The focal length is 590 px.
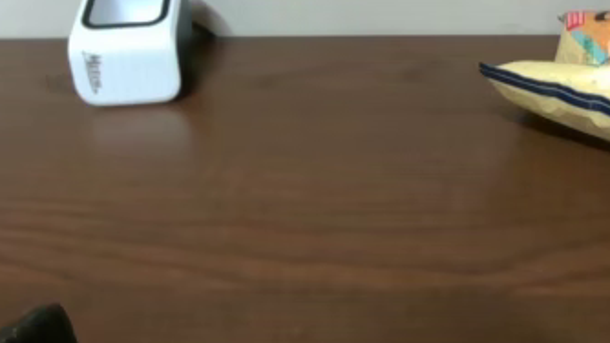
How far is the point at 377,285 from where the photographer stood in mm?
326

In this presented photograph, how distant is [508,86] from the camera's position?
39.3 centimetres

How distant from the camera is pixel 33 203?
0.414 m

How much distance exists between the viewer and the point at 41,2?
0.641m

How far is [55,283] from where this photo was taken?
1.150ft

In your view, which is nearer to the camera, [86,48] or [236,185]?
[236,185]

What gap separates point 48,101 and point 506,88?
0.389 m

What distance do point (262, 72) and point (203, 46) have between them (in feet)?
0.318

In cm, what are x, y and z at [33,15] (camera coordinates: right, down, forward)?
(-28.8, -16.8, 65.2)

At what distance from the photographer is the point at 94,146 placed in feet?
1.532

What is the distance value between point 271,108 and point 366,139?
9.3 cm

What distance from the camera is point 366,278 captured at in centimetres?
33.0

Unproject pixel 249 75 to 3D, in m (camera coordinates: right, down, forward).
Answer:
(-0.050, -0.089, 0.548)

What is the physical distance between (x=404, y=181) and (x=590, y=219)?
0.393ft

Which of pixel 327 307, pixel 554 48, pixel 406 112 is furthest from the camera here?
pixel 554 48

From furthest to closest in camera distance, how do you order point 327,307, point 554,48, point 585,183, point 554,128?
point 554,48 → point 554,128 → point 585,183 → point 327,307

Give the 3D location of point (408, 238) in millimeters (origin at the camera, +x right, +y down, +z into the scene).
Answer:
(62, 39, 353)

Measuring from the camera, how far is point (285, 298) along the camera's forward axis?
32.5 centimetres

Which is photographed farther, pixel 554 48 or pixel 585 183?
pixel 554 48

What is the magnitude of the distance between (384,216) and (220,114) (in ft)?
0.612

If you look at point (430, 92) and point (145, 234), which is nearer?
point (145, 234)

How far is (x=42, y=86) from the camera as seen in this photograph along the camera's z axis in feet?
1.846

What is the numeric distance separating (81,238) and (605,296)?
30.5 centimetres
